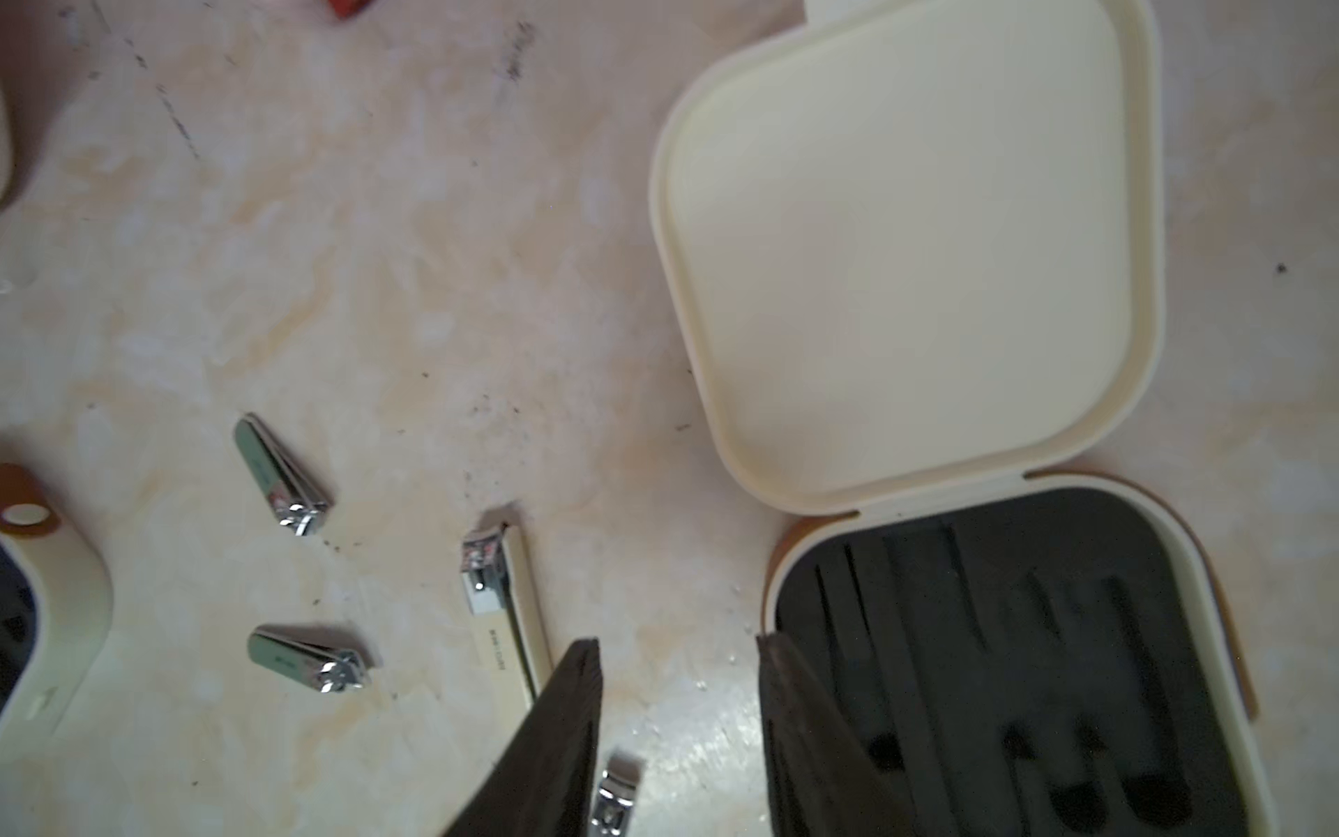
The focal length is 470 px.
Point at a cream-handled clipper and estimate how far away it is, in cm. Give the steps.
Location: (509, 640)
Edge pixels: (474, 636), (539, 621)
Size in pixels = sqrt((539 - 474)^2 + (636 - 621)^2) = 67 px
Actual size: about 2.3 cm
Depth = focal length * actual size / size in pixels = 470 * 2.3 / 67 = 16.1 cm
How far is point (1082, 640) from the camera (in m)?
0.132
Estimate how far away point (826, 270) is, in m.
0.150
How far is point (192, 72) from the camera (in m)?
0.220
